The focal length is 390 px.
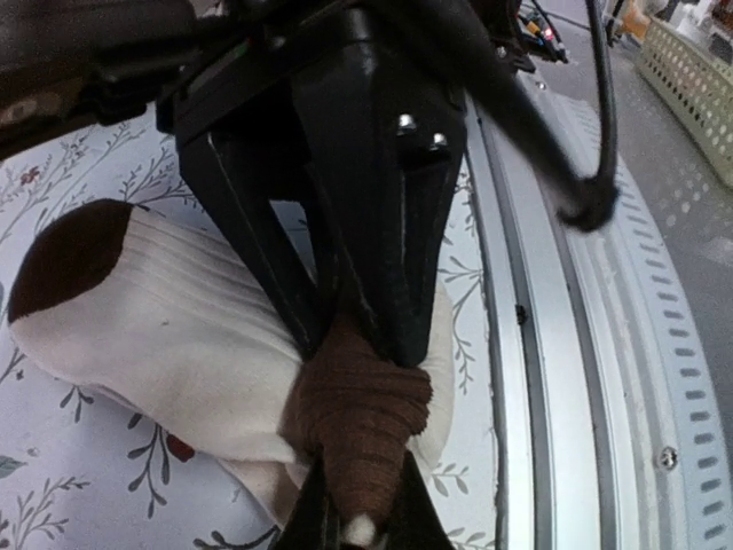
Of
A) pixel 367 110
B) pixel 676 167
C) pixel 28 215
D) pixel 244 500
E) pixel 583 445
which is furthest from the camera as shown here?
pixel 676 167

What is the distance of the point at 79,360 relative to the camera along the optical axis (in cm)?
10.7

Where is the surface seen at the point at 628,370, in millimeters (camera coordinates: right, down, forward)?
(113, 43, 137)

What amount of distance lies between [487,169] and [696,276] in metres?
0.149

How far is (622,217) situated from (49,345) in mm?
286

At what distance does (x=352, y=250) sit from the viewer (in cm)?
9.0

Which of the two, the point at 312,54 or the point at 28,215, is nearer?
the point at 312,54

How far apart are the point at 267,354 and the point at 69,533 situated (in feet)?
0.302

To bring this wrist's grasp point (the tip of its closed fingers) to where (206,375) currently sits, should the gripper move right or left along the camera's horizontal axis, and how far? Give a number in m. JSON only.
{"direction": "left", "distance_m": 0.047}

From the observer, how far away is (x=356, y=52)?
0.070 metres

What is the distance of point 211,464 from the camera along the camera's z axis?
0.102 meters

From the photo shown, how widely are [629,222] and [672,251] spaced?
3.6cm

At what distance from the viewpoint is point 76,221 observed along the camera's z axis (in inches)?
5.24

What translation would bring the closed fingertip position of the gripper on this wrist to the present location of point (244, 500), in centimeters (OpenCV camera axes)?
(-3.5, 1.6, 0.4)

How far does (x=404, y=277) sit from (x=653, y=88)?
515 mm

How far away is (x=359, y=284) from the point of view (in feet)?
0.309

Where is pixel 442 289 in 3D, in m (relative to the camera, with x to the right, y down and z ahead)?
(0.031, 0.008, 0.150)

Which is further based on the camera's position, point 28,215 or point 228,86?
point 28,215

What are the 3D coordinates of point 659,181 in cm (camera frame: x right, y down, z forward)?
(22.2, -6.6, 23.0)

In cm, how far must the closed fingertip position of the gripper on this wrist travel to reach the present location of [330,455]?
1.9

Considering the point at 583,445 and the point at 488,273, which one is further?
the point at 488,273

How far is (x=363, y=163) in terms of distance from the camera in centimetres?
7.9

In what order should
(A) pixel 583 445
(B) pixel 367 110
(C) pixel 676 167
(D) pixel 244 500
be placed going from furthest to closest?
(C) pixel 676 167
(A) pixel 583 445
(D) pixel 244 500
(B) pixel 367 110

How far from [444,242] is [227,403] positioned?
108 millimetres

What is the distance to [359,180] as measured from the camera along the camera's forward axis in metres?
0.081

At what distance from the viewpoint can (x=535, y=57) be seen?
32.1 centimetres

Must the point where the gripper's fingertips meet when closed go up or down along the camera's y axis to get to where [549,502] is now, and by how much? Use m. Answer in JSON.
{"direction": "down", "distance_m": 0.027}
